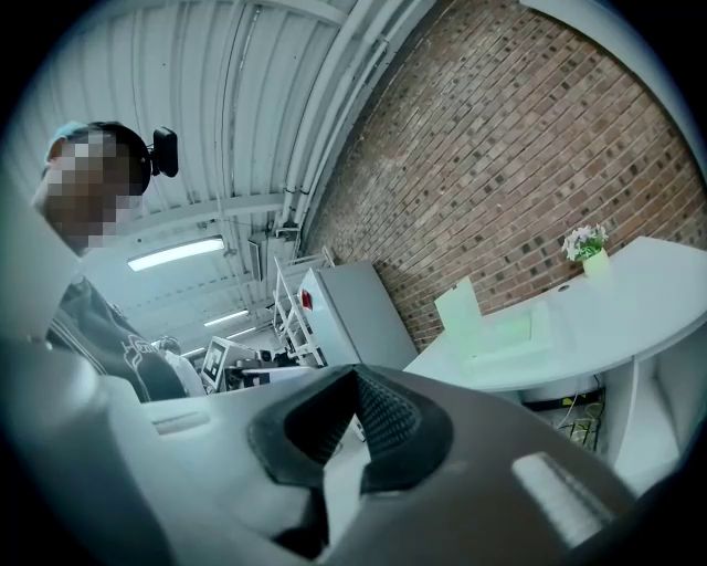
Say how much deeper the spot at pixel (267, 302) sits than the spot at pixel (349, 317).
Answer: 2827 millimetres.
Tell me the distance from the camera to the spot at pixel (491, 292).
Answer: 770 millimetres.
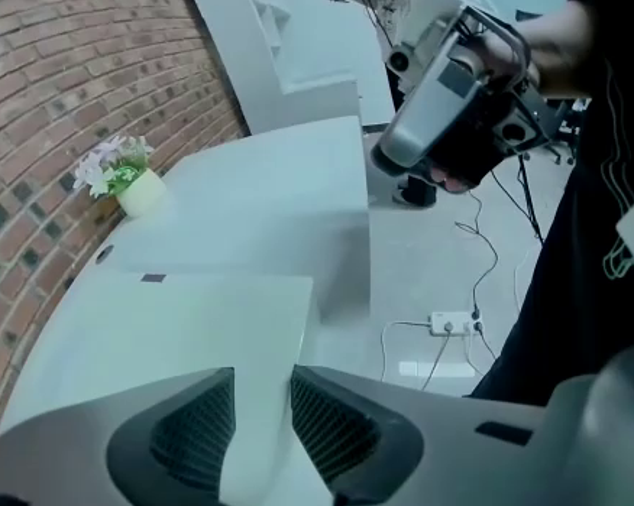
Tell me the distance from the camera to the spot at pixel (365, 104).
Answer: 1959 millimetres.
